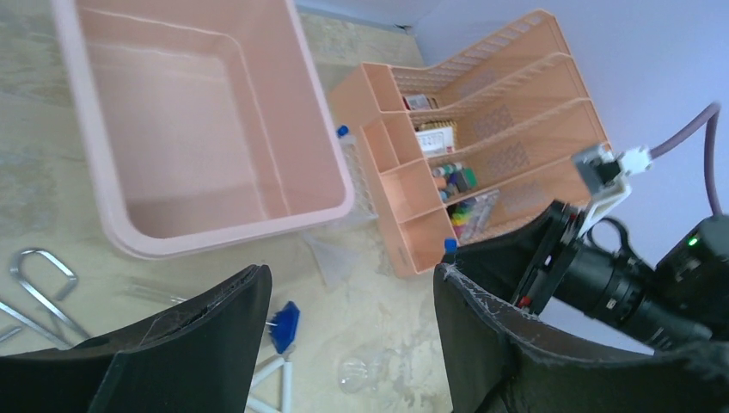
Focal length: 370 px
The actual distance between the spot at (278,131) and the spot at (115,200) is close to 22.6 cm.
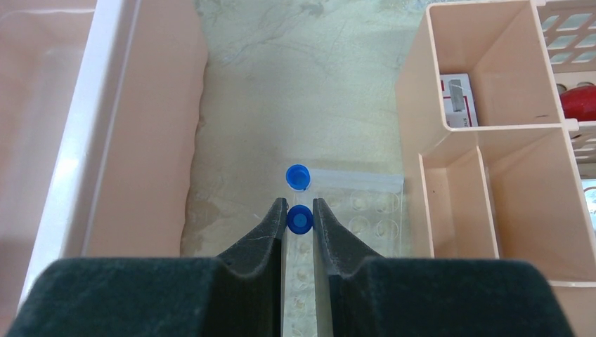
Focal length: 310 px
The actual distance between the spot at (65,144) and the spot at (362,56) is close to 24.0 cm.
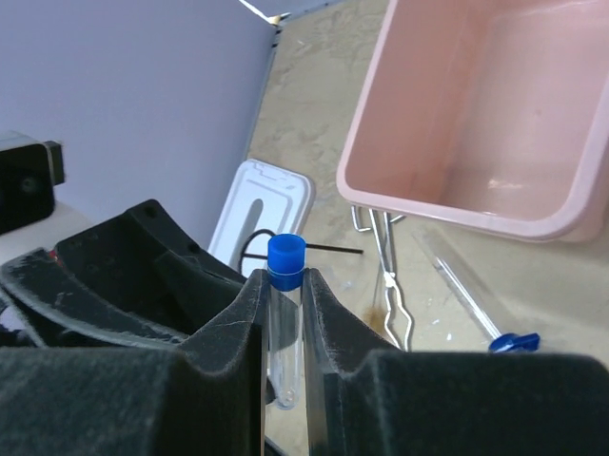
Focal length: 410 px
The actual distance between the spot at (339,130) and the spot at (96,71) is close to 40.9 cm.
